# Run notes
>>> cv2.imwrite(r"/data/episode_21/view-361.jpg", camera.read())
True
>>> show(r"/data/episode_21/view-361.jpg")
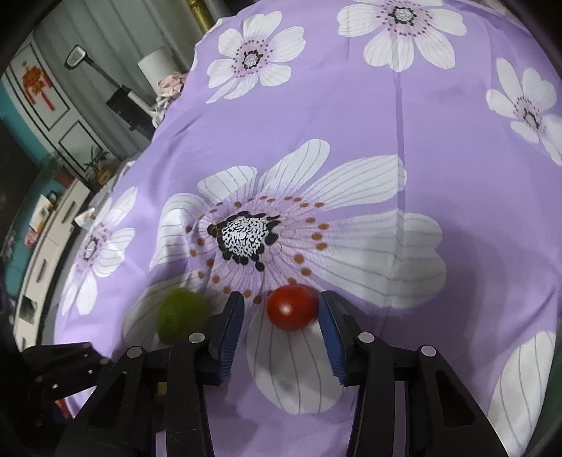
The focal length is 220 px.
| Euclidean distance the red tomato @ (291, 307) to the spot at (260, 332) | 32 millimetres |
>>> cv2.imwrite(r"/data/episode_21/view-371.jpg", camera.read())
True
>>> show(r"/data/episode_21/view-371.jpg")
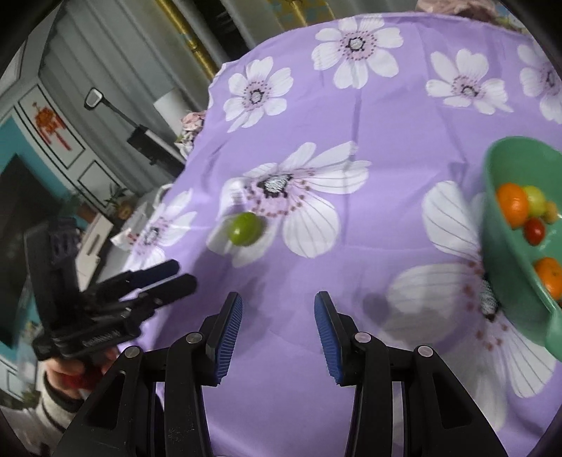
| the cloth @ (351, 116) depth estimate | 331 millimetres |
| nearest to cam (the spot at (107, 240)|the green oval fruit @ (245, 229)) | the green oval fruit @ (245, 229) |
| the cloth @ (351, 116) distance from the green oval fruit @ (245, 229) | 285 millimetres |
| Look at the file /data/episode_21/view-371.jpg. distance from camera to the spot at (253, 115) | 525 millimetres |
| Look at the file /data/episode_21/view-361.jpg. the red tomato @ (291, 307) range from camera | 108 millimetres |
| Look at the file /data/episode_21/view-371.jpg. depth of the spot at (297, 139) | 362 millimetres |
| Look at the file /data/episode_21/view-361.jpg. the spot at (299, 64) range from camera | 293 millimetres |
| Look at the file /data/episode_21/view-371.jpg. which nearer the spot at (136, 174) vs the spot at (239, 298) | the spot at (239, 298) |
